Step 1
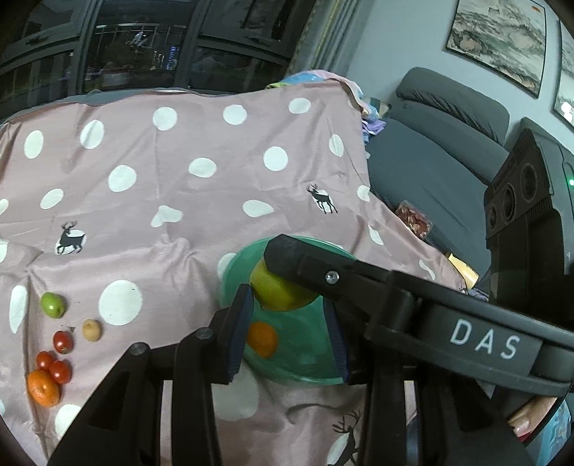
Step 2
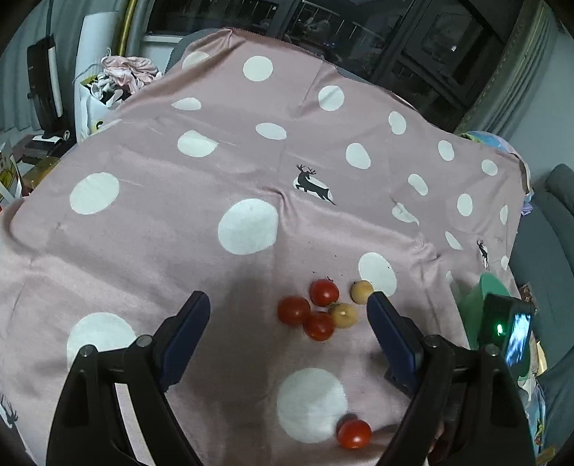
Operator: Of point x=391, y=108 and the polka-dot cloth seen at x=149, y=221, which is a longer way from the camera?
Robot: point x=391, y=108
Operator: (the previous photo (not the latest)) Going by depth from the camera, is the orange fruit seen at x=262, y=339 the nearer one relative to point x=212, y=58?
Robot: yes
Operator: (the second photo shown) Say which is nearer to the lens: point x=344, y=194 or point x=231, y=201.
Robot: point x=231, y=201
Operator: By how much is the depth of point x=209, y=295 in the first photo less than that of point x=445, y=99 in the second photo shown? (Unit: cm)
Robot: 75.4
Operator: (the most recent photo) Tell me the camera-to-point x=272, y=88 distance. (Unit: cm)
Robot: 45.6
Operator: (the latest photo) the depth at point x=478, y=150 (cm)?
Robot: 54.2
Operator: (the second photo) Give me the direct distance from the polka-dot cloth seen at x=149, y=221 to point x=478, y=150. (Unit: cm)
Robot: 90.9
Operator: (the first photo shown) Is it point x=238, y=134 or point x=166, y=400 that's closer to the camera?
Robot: point x=166, y=400
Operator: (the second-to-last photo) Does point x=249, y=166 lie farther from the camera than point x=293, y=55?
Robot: no
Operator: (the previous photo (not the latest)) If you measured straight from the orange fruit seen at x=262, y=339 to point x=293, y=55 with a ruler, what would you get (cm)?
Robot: 141.5
